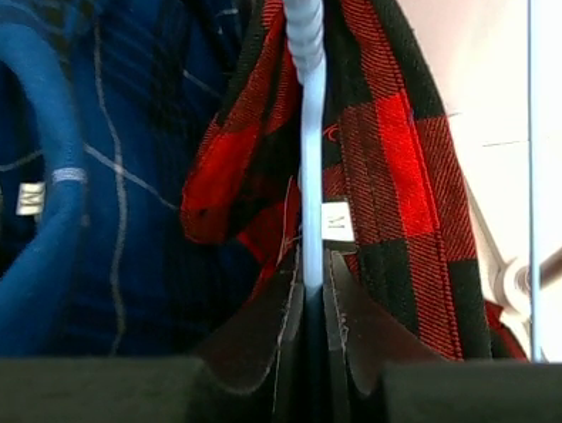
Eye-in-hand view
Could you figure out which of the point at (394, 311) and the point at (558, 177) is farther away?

The point at (558, 177).

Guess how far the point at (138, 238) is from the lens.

21.1 cm.

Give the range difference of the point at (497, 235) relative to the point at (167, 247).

28.9 cm.

